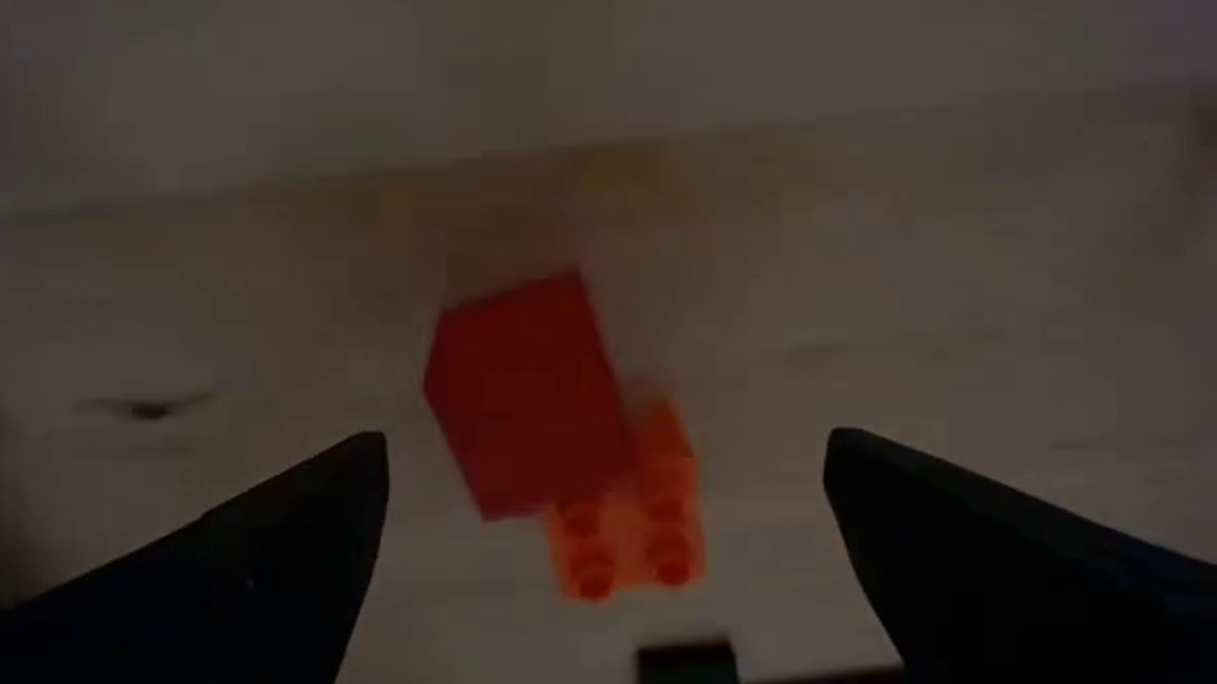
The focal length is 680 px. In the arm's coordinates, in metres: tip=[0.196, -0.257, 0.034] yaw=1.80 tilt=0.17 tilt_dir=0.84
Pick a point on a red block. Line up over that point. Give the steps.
Red block: pixel (521, 383)
Going straight down, the gripper lands at: (606, 424)
Error right in the picture ≈ -0.015 m
Error up in the picture ≈ 0.008 m
Picture right, in the arm's axes = (cos(yaw), sin(yaw)) = (cos(1.80), sin(1.80)) = (-0.227, 0.974)
Picture up, in the arm's axes = (-sin(yaw), cos(yaw)) = (-0.974, -0.227)
Move = error right × picture right + error up × picture up = -0.015 × (-0.227, 0.974) + 0.008 × (-0.974, -0.227) = (-0.004, -0.016) m
Target = tip + move = (0.196, -0.257) + (-0.004, -0.016) = (0.192, -0.273) m
Length of the move = √((-0.004)² + (-0.016)²) = 0.016 m
Lined up to begin with (within 0.02 m)? 0.016 < 0.02, so yes
